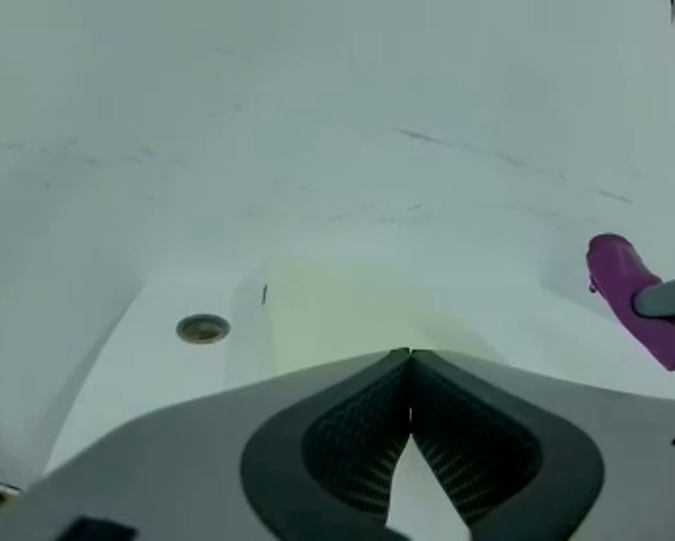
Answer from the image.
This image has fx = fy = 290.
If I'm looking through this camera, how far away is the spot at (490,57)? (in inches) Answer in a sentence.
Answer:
Along the camera's viewing axis, the spot at (490,57) is 17.7 inches out.
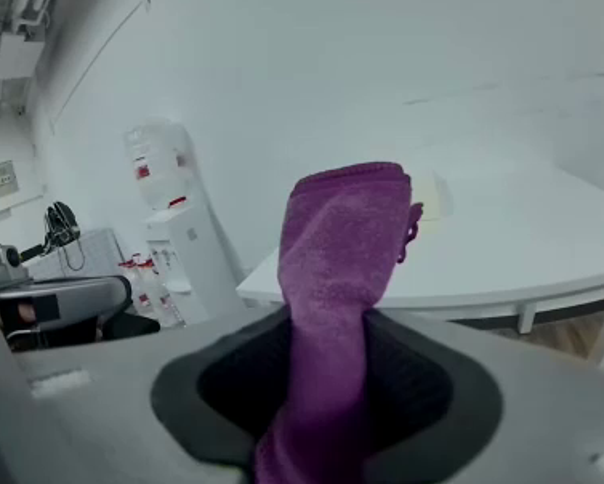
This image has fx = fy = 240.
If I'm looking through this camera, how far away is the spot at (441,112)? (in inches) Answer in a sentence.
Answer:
Along the camera's viewing axis, the spot at (441,112) is 26.9 inches out.
